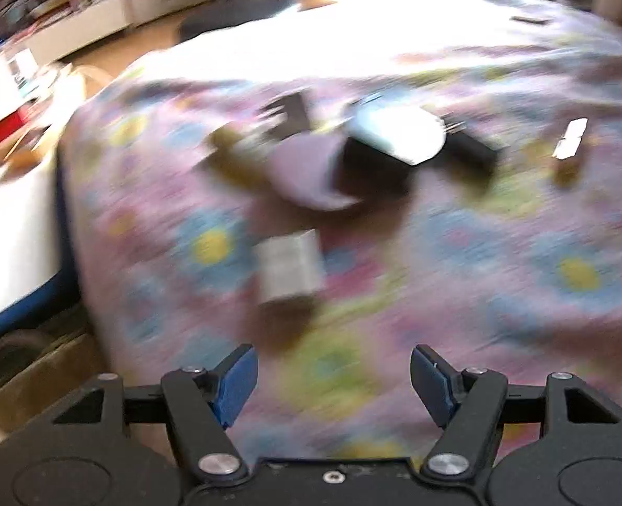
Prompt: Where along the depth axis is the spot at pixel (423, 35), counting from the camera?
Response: 48.4 cm

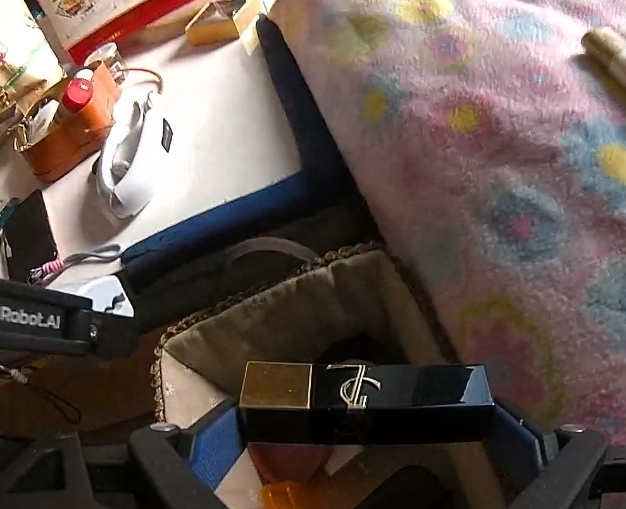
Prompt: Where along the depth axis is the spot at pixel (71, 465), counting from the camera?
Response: 7.3 cm

